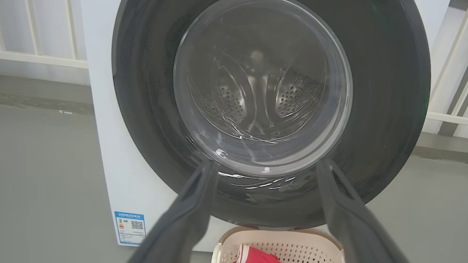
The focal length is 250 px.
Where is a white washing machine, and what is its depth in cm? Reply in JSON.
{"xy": [258, 42], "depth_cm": 44.3}
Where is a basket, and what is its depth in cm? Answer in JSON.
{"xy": [308, 250], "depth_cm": 64.4}
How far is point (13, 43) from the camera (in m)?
1.237
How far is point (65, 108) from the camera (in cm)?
129.6
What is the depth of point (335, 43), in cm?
40.6
